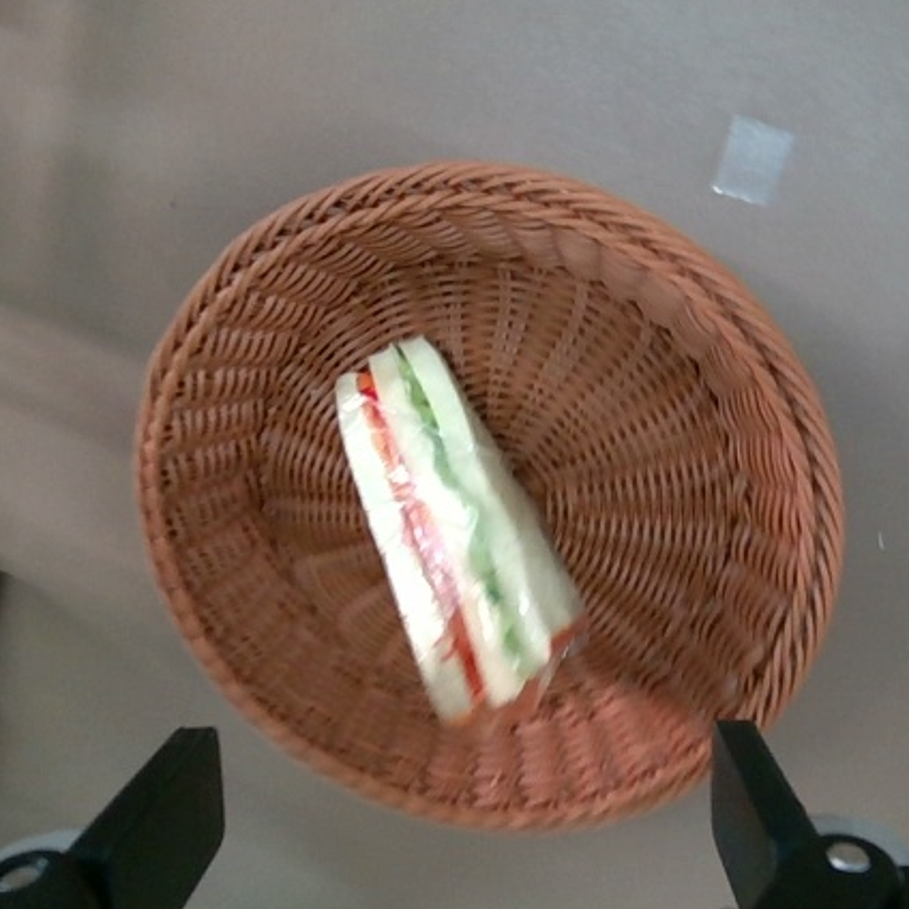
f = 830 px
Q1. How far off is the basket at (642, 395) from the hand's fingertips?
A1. 8.5 in

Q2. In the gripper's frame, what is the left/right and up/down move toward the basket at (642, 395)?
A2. 2.5 in to the right, 1.4 in up

